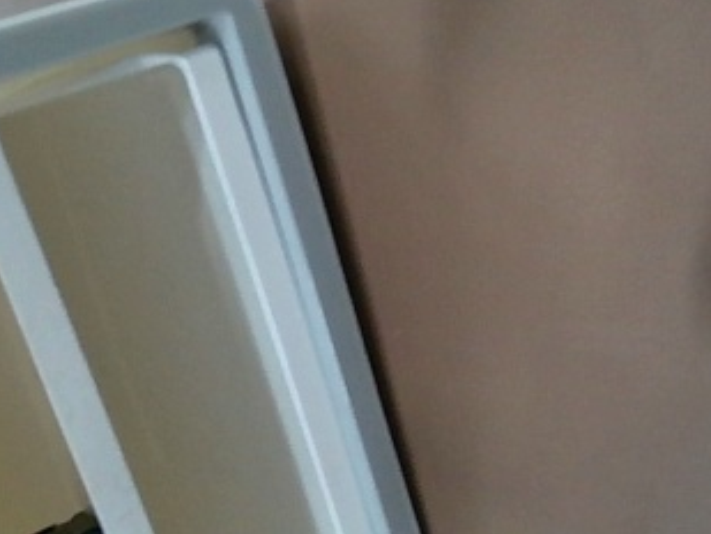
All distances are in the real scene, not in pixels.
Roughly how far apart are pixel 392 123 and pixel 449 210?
0.03 meters

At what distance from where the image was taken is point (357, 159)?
0.25 metres

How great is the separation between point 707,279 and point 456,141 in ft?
0.22

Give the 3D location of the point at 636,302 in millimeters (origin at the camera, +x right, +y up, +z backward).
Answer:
(60, -8, -197)

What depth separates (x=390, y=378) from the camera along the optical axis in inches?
10.92

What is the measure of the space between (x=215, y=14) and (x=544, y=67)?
9.5 cm

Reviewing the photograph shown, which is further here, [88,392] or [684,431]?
[88,392]

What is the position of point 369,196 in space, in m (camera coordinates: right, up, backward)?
(0.003, 0.020, -0.254)

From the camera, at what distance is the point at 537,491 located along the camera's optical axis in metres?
0.24

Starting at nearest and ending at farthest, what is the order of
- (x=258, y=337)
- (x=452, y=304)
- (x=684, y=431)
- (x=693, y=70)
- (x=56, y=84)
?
(x=693, y=70)
(x=684, y=431)
(x=56, y=84)
(x=452, y=304)
(x=258, y=337)

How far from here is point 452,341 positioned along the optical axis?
248mm

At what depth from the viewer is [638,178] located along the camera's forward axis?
18.6 centimetres

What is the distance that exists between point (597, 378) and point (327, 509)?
107mm

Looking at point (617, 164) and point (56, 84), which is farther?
point (56, 84)

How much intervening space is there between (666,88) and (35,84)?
0.14 meters

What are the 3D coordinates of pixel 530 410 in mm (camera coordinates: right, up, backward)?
(45, -37, -234)

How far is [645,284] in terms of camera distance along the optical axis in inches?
7.61

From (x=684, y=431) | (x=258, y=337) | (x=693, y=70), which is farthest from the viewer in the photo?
(x=258, y=337)

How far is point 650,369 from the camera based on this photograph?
0.20 metres

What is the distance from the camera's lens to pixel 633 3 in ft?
0.57

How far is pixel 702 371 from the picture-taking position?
190 mm

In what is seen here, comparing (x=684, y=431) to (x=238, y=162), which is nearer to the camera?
(x=684, y=431)

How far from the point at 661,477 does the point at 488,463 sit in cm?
5.7
